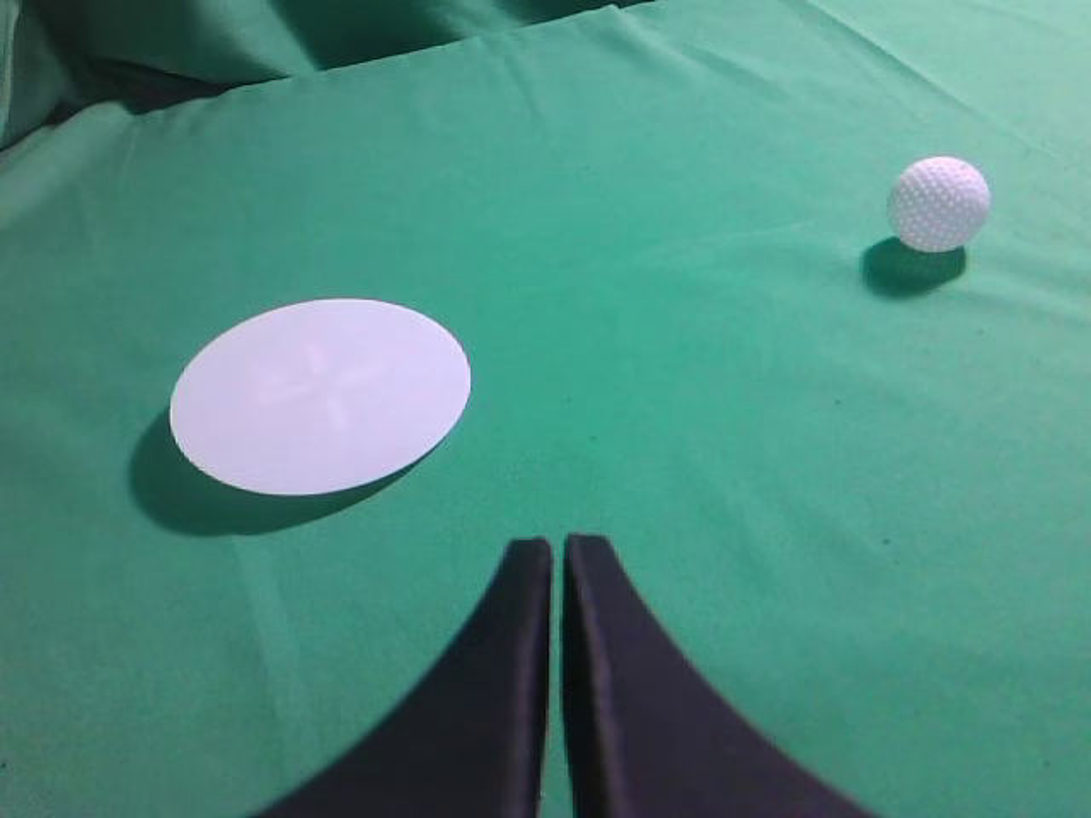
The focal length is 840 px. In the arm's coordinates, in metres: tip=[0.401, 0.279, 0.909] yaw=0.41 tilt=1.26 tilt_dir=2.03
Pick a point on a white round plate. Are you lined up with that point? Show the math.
White round plate: at (319, 396)
Going straight down, the gripper lands: below the image
Offset right in the image ≈ -0.111 m
Offset up in the image ≈ 0.184 m
Image right, in the arm's axes = (cos(yaw), sin(yaw)) = (cos(0.41), sin(0.41)) = (0.917, 0.399)
Image up, in the arm's axes = (-sin(yaw), cos(yaw)) = (-0.399, 0.917)
Move = offset right · image right + offset up · image up = -0.111 · (0.917, 0.399) + 0.184 · (-0.399, 0.917) = (-0.175, 0.124) m
Goal = tip + move = (0.401, 0.279) + (-0.175, 0.124) = (0.226, 0.403) m
Length of the move = √((-0.175)² + 0.124²) = 0.214 m
Lined up (within 0.02 m)? 0.214 ≥ 0.02, so no
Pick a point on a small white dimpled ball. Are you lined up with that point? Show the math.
Small white dimpled ball: at (941, 200)
Going straight down, the gripper lands: below the image
Offset right in the image ≈ 0.145 m
Offset up in the image ≈ 0.238 m
Image right, in the arm's axes = (cos(yaw), sin(yaw)) = (cos(0.41), sin(0.41)) = (0.917, 0.399)
Image up, in the arm's axes = (-sin(yaw), cos(yaw)) = (-0.399, 0.917)
Move = offset right · image right + offset up · image up = 0.145 · (0.917, 0.399) + 0.238 · (-0.399, 0.917) = (0.038, 0.276) m
Goal = tip + move = (0.401, 0.279) + (0.038, 0.276) = (0.439, 0.555) m
Length of the move = √(0.038² + 0.276²) = 0.279 m
Lined up (within 0.02 m)? 0.279 ≥ 0.02, so no
